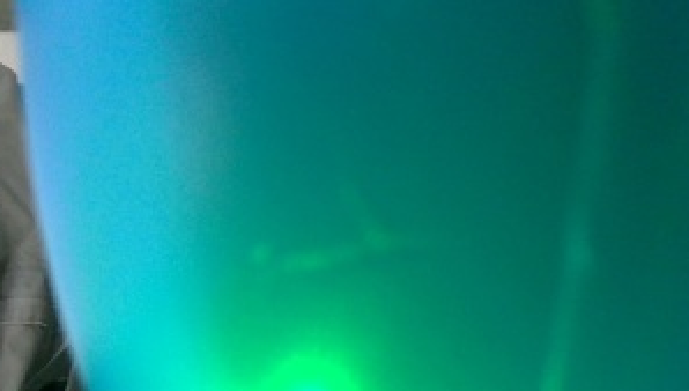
Q: distance camera the surface at x=31, y=278
A: 31 cm
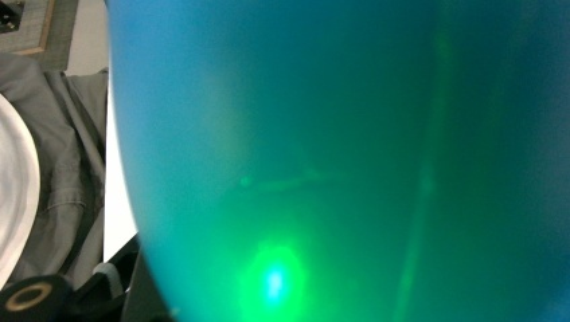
Q: distance camera the surface at x=15, y=67
A: 33 cm
